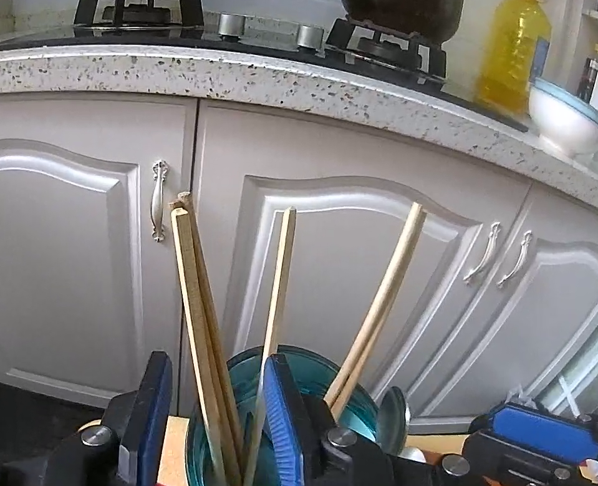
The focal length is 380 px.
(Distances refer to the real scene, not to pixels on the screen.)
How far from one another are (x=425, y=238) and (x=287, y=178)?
0.20 m

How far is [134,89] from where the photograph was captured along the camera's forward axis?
0.33 m

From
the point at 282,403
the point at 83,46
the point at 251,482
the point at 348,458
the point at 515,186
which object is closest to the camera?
the point at 348,458

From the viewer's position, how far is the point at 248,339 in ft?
1.91

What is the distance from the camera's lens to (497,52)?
0.79 meters

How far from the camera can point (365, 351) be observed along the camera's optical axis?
21.0cm

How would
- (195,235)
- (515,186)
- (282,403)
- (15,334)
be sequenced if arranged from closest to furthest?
(282,403) → (195,235) → (515,186) → (15,334)

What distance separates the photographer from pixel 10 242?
1.430ft

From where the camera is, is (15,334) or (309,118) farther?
(15,334)

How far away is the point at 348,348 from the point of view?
612 mm

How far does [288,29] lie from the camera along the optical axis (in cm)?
81.1

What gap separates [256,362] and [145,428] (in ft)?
0.41

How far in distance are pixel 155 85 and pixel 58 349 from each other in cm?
51.6

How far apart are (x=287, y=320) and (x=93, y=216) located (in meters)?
0.31

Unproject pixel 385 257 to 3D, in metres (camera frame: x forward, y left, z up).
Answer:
(0.512, -0.117, -0.019)

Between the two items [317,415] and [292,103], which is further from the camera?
[292,103]

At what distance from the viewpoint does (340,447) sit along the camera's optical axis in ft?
0.25

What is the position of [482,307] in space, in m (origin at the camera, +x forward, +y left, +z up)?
(0.589, -0.313, -0.099)

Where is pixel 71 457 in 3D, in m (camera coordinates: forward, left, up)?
(0.060, 0.045, -0.045)

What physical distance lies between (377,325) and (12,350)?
2.343 ft

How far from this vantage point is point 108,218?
0.43m

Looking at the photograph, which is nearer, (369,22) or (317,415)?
(317,415)

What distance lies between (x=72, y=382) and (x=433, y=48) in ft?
3.15
